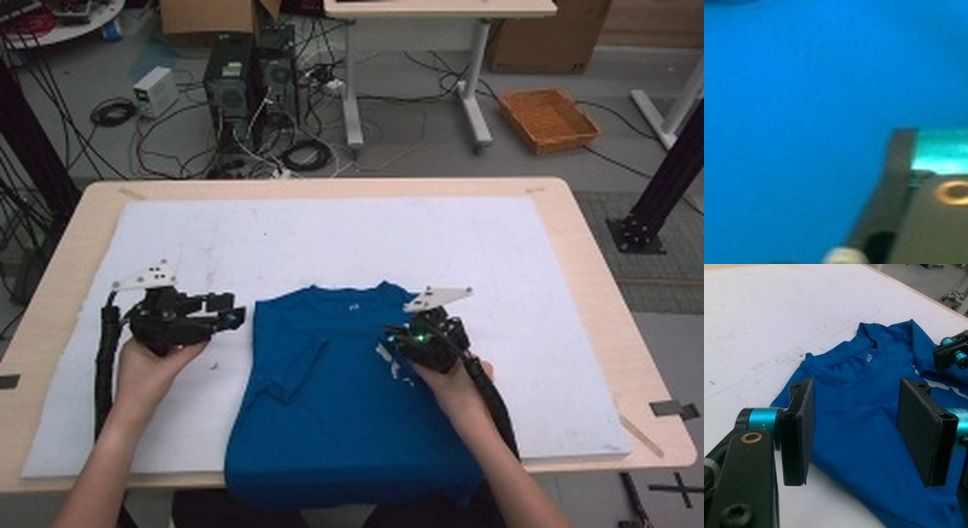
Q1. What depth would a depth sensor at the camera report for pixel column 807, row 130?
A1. I'd say 14.1 cm.

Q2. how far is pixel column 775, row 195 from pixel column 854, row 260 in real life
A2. 6.8 cm or so.

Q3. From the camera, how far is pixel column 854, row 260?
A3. Approximately 6.9 cm.

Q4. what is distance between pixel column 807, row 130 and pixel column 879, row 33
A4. About 3.3 cm, straight-line.

